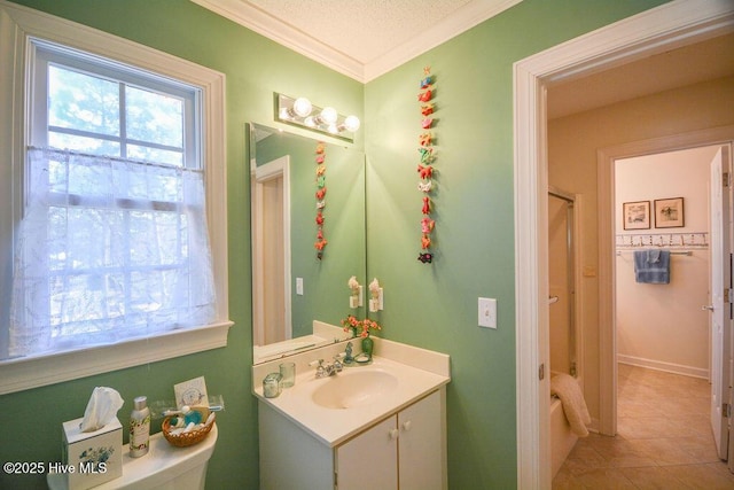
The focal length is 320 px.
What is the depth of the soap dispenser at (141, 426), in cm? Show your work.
Opposite edges: (140, 396), (139, 457)
Physical size ≈ 20.8 cm
Size in pixels = sqrt((140 - 139)^2 + (457 - 396)^2) = 61 px
Depth = focal length * physical size / size in pixels = 320 * 20.8 / 61 = 109.1 cm
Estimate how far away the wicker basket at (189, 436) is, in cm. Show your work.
Opposite edges: (161, 424), (214, 426)
Physical size ≈ 18.3 cm
Size in pixels = sqrt((214 - 161)^2 + (426 - 424)^2) = 53 px
Depth = focal length * physical size / size in pixels = 320 * 18.3 / 53 = 110.5 cm
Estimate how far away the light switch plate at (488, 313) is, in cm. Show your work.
Opposite edges: (487, 297), (487, 328)
Physical size ≈ 13.8 cm
Size in pixels = 328 - 297 = 31 px
Depth = focal length * physical size / size in pixels = 320 * 13.8 / 31 = 142.5 cm
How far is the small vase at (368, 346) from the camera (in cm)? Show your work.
Opposite edges: (368, 336), (366, 355)
Physical size ≈ 11.3 cm
Size in pixels = sqrt((368 - 366)^2 + (355 - 336)^2) = 19 px
Depth = focal length * physical size / size in pixels = 320 * 11.3 / 19 = 190.3 cm
